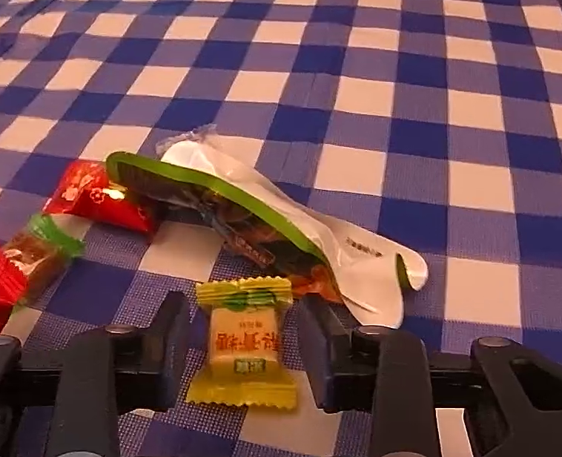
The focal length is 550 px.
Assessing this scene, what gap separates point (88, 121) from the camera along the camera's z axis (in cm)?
26.6

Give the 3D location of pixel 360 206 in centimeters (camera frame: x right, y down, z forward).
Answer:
(3.1, -0.8, 21.7)

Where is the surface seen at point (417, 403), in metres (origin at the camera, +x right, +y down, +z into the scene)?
(0.019, 0.025, 0.075)

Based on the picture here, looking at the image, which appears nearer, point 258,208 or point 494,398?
point 494,398

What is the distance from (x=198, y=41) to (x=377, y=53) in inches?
4.12

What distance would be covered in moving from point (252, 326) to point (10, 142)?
172 millimetres

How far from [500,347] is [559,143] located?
0.183 meters

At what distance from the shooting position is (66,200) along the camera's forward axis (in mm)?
209

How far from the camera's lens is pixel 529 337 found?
17.2cm

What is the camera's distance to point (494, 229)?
8.08 inches

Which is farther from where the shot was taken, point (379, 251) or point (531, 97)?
point (531, 97)

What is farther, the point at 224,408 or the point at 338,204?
the point at 338,204

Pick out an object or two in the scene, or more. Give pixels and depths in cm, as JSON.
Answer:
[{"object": "green-wrapped candy", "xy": [39, 253], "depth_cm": 19.2}, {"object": "yellow candy", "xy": [246, 345], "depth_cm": 16.5}, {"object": "small red candy", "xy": [93, 196], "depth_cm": 20.4}, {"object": "long green-and-white packet", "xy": [242, 217], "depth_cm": 18.0}]

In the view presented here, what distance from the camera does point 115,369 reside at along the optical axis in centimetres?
8.4

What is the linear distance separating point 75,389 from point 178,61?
0.828ft

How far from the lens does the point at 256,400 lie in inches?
6.25

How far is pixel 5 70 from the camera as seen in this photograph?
1.010ft

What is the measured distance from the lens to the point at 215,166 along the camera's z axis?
0.197 meters
